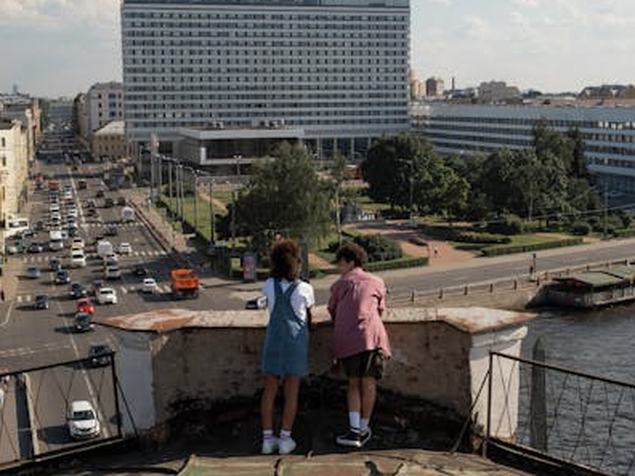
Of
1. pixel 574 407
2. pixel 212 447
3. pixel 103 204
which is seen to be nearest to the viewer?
pixel 212 447

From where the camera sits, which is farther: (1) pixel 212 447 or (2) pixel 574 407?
(2) pixel 574 407

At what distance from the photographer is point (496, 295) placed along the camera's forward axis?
122ft

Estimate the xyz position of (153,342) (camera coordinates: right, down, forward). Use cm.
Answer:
(-112, 71, 626)

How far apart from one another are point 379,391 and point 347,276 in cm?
91

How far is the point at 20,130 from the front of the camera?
7447 centimetres

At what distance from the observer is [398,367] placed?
6.33 meters

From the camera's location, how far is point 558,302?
125 ft

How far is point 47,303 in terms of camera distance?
37360mm

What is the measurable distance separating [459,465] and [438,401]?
2.42ft

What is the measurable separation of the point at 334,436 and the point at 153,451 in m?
1.27

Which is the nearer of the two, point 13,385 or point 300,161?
point 13,385

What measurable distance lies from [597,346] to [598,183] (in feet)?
147

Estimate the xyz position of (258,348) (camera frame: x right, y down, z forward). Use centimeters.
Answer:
(-41, 78, 647)

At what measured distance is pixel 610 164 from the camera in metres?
72.6

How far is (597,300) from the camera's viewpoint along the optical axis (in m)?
37.4

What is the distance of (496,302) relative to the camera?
1454 inches

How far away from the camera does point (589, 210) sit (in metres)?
54.8

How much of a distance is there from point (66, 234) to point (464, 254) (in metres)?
25.8

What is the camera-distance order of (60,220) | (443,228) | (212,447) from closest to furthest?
(212,447) < (443,228) < (60,220)

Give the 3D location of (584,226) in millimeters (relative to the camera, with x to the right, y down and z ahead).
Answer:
(15473, -645, 51887)

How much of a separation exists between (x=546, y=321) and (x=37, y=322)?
63.8 feet

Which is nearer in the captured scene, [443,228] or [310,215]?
[310,215]
